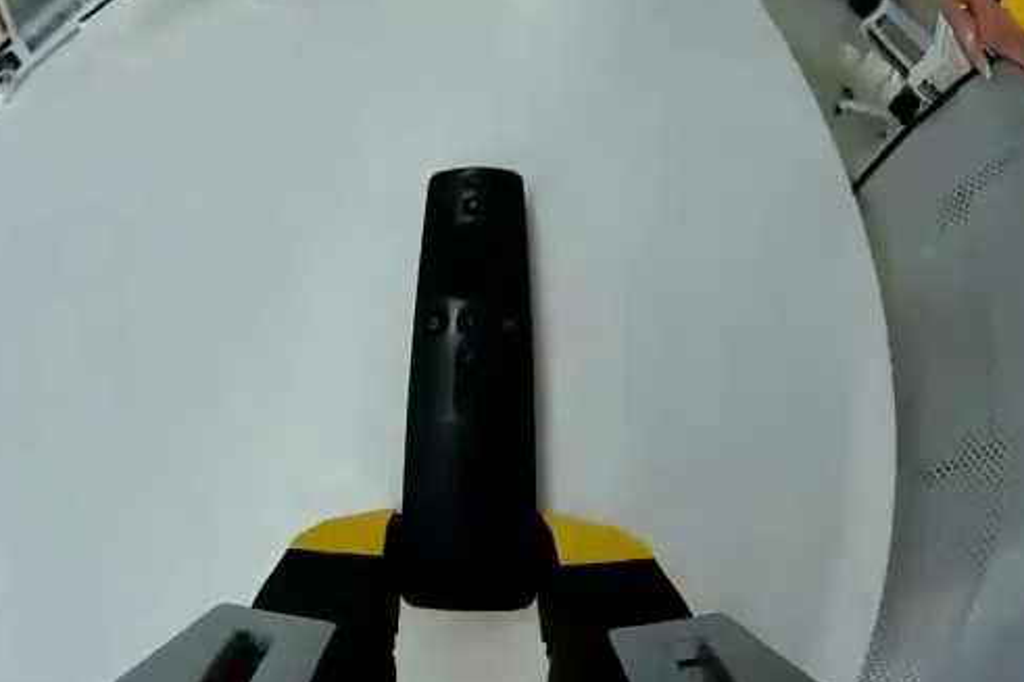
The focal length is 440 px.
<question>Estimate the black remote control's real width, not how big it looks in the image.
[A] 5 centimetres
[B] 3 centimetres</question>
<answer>[B] 3 centimetres</answer>
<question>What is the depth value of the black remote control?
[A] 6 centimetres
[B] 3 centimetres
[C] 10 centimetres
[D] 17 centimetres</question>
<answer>[C] 10 centimetres</answer>
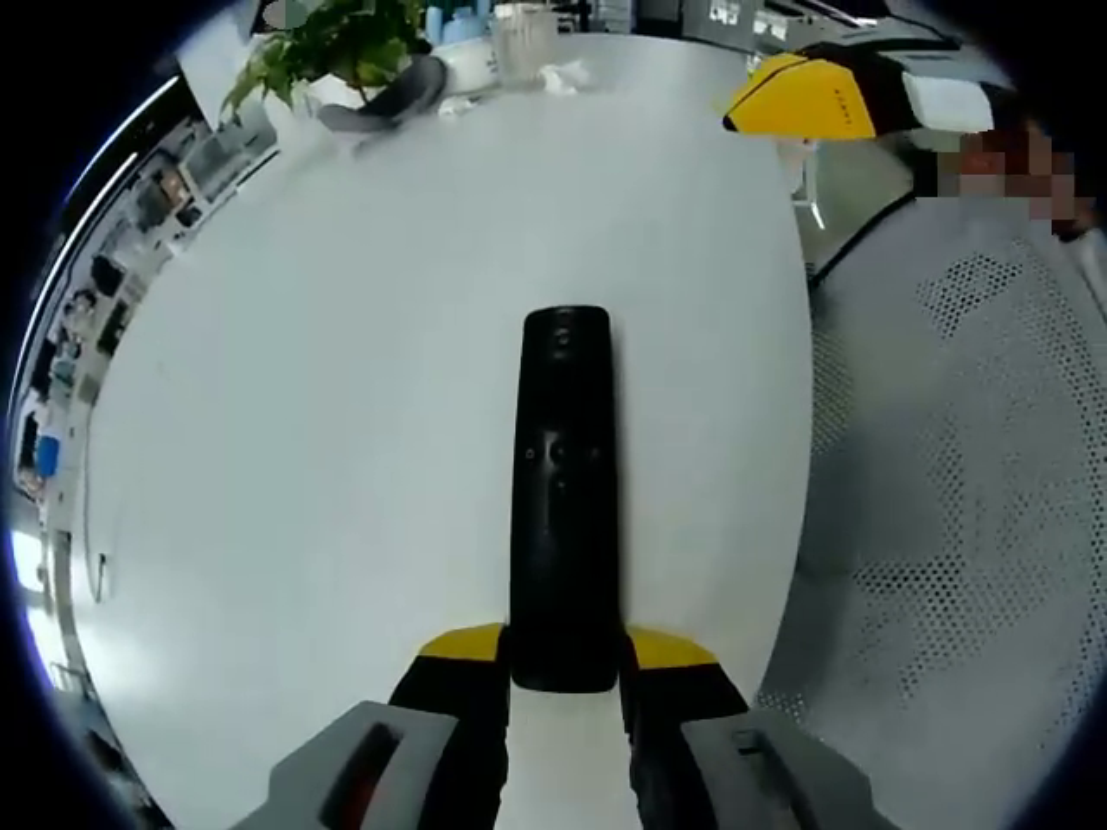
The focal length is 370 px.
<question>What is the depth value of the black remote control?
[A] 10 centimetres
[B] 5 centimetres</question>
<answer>[A] 10 centimetres</answer>
